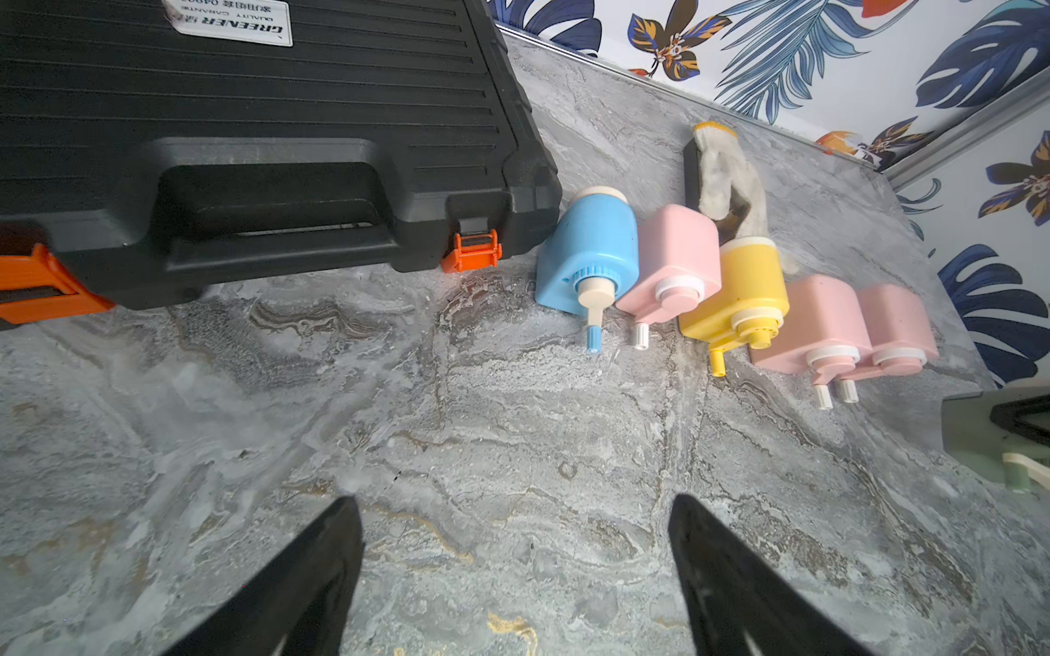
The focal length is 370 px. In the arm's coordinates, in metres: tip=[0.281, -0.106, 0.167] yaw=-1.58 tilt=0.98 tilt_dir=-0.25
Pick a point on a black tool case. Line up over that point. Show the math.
Black tool case: at (198, 160)
Going straight down, the gripper lands at: (432, 513)
Gap right in the image ≈ -0.147 m
Gap up in the image ≈ 0.156 m
Image right, in the arm's axes = (cos(yaw), sin(yaw)) = (cos(-1.58), sin(-1.58)) = (-0.009, -1.000)
Image up, in the arm's axes = (-sin(yaw), cos(yaw)) = (1.000, -0.009)
Move = gap right × image right + gap up × image up = -0.147 × (-0.009, -1.000) + 0.156 × (1.000, -0.009) = (0.157, 0.146) m
Target = tip + move = (0.281, -0.106) + (0.157, 0.146) = (0.438, 0.040) m
Length of the move = √(0.157² + 0.146²) = 0.214 m
Lined up to begin with (within 0.02 m)? 0.214 ≥ 0.02, so no
